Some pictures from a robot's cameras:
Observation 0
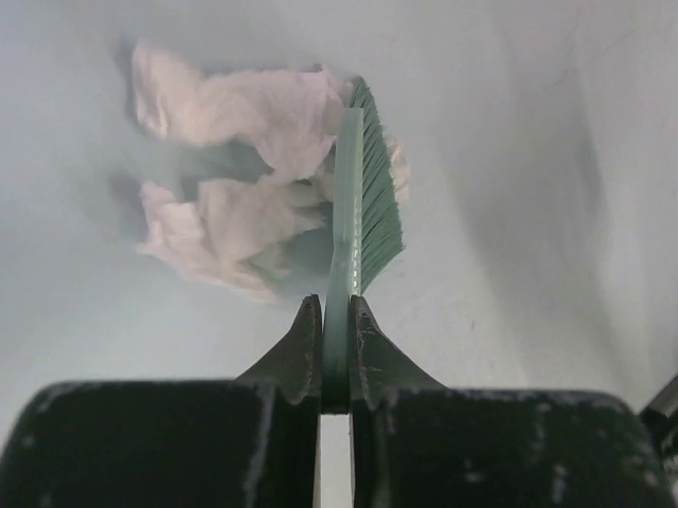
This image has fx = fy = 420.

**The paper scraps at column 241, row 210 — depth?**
228 millimetres.

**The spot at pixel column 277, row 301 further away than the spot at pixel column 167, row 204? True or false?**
True.

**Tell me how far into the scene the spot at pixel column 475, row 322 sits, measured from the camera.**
331 millimetres.

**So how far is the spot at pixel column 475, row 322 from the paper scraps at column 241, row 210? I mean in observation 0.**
207 millimetres.

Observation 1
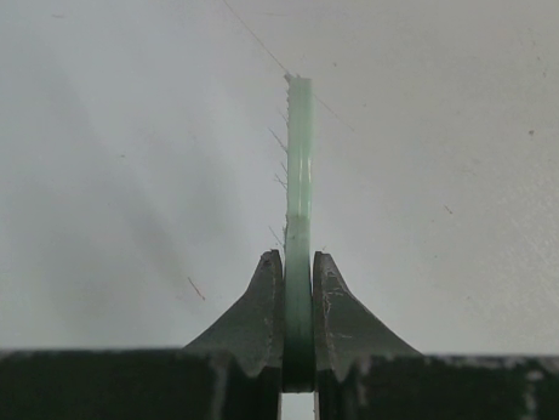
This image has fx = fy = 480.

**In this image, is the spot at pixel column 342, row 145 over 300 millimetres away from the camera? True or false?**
True.

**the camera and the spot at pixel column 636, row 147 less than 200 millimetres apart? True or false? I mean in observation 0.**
False.

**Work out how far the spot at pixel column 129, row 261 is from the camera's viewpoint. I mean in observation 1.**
452 millimetres.

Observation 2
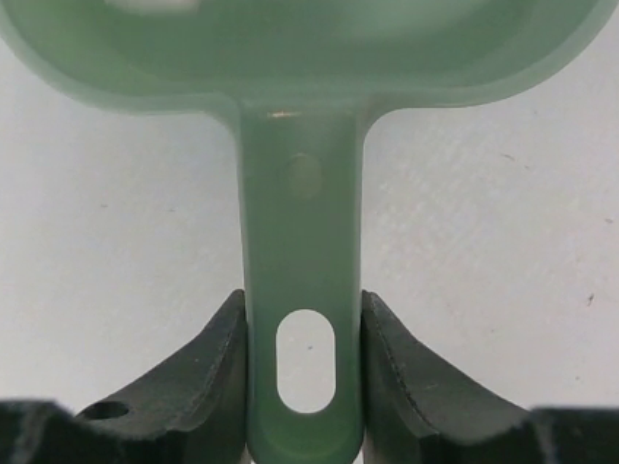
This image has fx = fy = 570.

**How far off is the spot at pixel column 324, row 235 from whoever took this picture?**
126 millimetres.

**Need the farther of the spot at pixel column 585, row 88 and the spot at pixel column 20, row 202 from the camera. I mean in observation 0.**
The spot at pixel column 585, row 88.

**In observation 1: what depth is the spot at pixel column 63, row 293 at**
457 millimetres.

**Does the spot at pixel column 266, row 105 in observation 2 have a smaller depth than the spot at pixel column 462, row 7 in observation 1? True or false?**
True.

